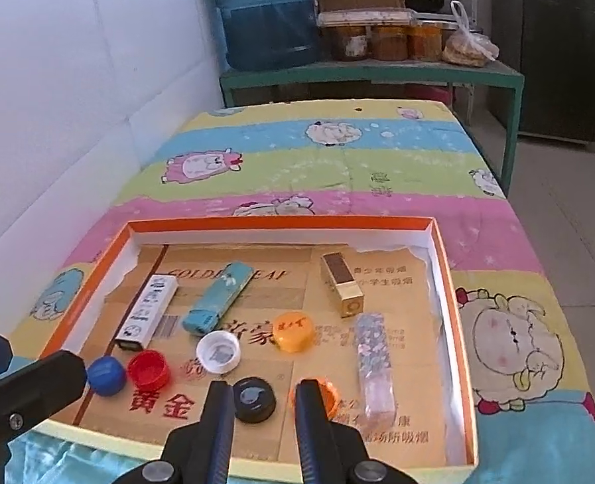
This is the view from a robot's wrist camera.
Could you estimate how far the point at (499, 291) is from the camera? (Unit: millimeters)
around 321 mm

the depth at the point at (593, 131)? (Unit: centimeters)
around 176.3 cm

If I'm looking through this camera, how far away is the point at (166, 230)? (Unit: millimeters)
around 397 mm

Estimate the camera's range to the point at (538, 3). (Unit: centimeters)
around 144.7 cm

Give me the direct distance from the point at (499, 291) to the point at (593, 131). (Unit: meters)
around 2.169 m

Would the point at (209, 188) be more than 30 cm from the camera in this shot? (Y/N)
Y

